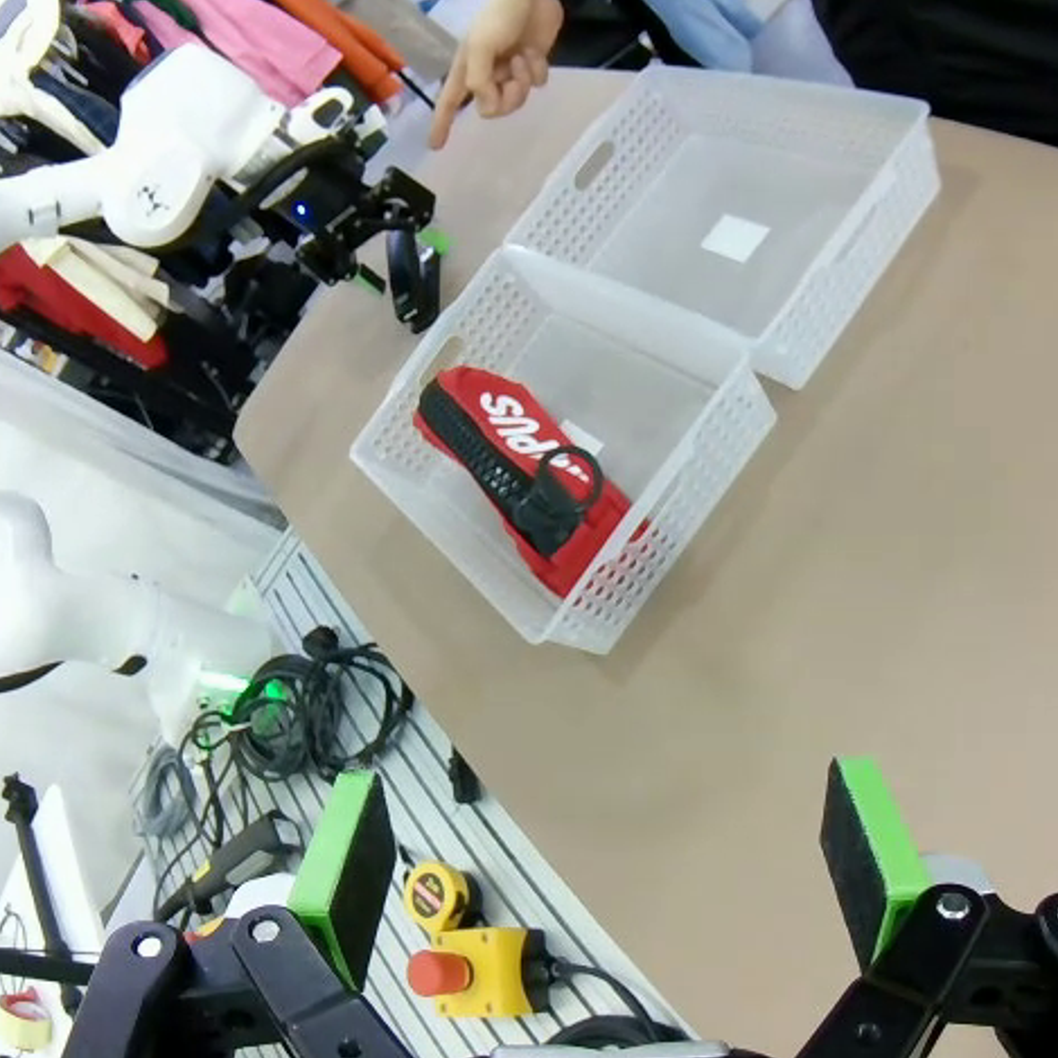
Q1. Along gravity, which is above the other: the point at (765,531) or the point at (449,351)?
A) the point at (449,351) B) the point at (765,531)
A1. A)

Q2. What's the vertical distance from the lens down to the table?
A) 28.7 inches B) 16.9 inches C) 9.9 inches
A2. B)

